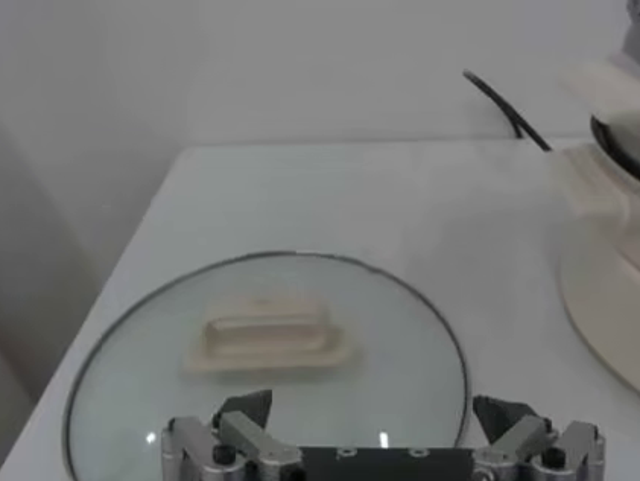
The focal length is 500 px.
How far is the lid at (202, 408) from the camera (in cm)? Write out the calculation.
Physical size ≈ 27.7 cm
Edge pixels: (67, 465), (437, 310)
Size in pixels = √((437 - 67)² + (465 - 310)²) = 401 px
Depth = focal length · physical size / size in pixels = 500 · 27.7 / 401 = 34.5 cm
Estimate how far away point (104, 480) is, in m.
0.293
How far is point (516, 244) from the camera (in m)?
0.478
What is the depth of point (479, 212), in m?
0.520
